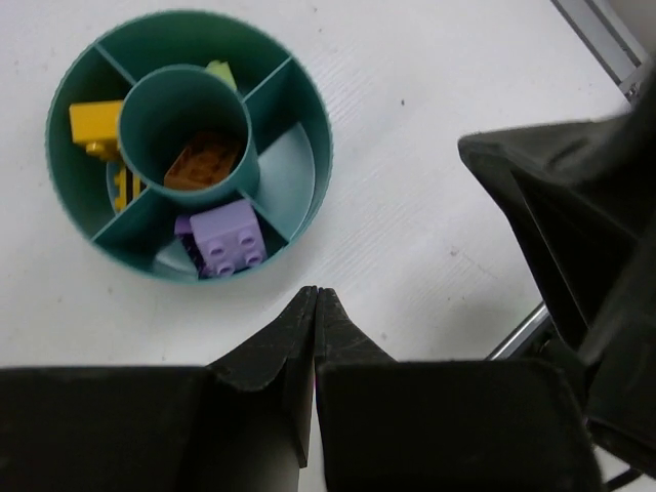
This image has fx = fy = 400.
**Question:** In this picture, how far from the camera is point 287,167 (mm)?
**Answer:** 288

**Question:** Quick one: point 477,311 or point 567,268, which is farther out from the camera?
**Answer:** point 477,311

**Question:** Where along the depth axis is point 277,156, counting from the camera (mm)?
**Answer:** 287

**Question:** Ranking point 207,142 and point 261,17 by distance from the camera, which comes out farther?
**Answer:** point 261,17

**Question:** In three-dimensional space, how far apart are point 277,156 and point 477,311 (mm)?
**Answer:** 204

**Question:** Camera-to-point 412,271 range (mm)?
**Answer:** 326

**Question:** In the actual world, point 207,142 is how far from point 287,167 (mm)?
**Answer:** 57

